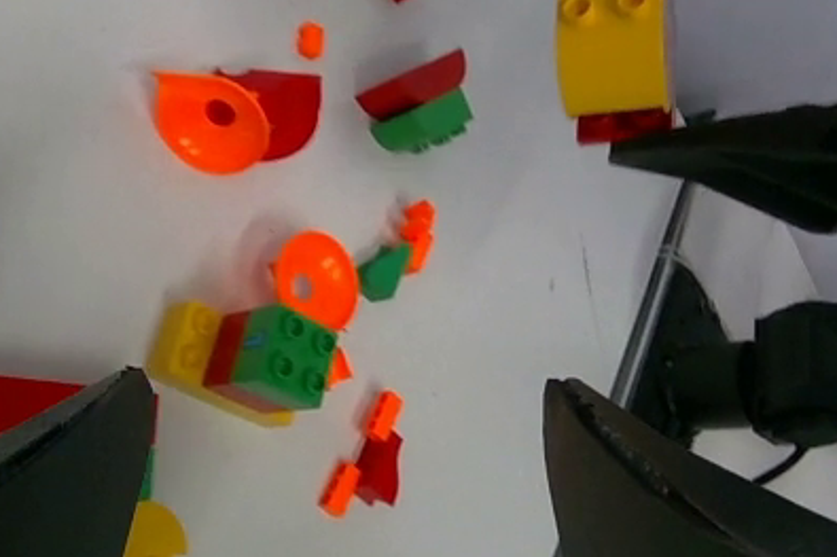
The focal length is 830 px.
**how much further forward from the gripper tips to the yellow brick seen at (613, 9)
Give it in cm. No need to be exact. Digits only.**
15

**In the left-right direction, how far is the green brick seen at (287, 350) from the fingers? Give it in cm. No need to be exact.**
left: 3

**Quick one: lateral offset from the jaws to the yellow brick seen at (613, 9)? Give it in cm. No need to be exact.**
right: 8

**How far ahead, along the approach direction, is the green brick seen at (287, 350) from the gripper fingers? Give it in cm. No need to be exact. Digits only.**
10

